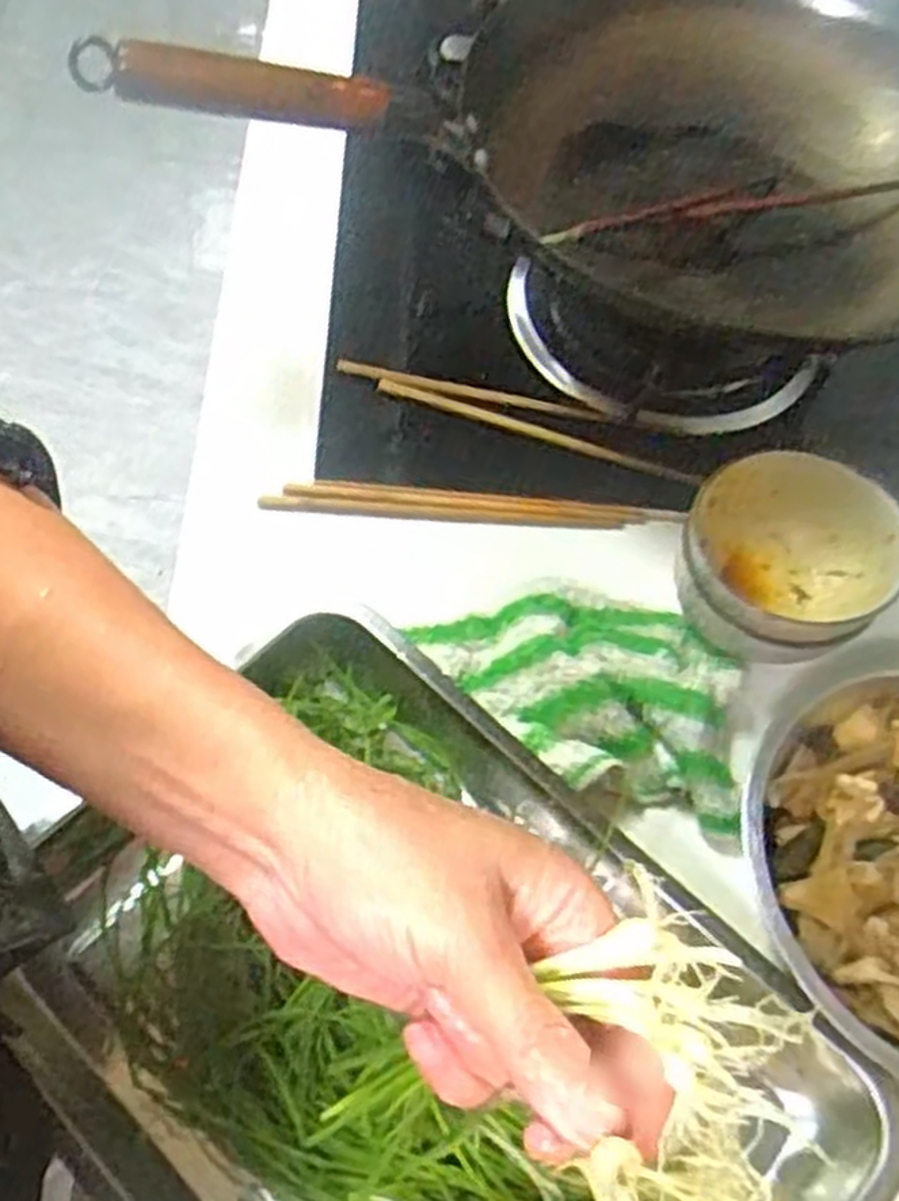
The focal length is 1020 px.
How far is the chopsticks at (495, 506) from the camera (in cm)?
67.2
